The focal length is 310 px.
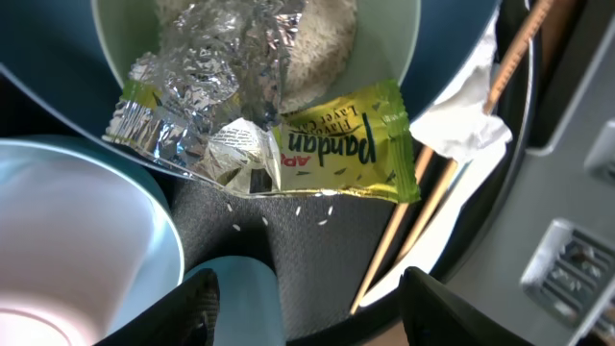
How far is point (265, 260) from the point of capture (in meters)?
0.225

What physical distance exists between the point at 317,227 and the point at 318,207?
0.017m

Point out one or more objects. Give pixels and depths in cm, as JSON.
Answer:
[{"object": "white tissue", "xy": [461, 121], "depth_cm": 18.1}, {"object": "chopsticks", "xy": [443, 188], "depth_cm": 22.7}, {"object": "yellow-green wrapper", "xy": [342, 144], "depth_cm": 13.4}]

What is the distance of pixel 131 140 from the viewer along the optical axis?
4.00 inches

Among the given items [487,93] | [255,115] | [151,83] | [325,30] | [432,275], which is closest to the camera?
[151,83]

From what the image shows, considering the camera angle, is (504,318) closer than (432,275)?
Yes

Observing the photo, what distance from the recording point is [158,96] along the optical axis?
10.6 centimetres

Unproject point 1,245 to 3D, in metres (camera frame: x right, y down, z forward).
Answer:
(-0.106, 0.025, 0.106)

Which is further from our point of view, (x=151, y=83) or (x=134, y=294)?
(x=134, y=294)

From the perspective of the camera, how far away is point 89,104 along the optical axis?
0.119 metres

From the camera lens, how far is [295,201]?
0.212 m

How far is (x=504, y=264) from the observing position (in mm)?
242

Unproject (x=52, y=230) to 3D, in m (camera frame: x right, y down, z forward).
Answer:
(-0.098, 0.021, 0.117)

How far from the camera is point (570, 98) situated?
0.209m

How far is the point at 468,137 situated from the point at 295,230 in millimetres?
126

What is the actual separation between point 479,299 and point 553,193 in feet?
0.344

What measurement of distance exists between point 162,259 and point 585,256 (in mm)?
255

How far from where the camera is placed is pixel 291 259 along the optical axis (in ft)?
0.759
